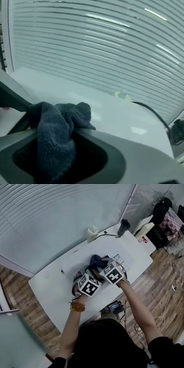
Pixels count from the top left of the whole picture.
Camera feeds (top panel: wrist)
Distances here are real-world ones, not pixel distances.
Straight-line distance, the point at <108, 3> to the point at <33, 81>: 37.2 cm.
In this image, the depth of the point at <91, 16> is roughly 29.1 cm.
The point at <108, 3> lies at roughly 26.0 cm from the camera.
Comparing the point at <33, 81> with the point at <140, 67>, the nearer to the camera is the point at <33, 81>.
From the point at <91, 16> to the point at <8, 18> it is 42.9 cm.
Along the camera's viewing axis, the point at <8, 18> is 24.8 cm out.
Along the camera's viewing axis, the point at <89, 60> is 38.9 cm out.
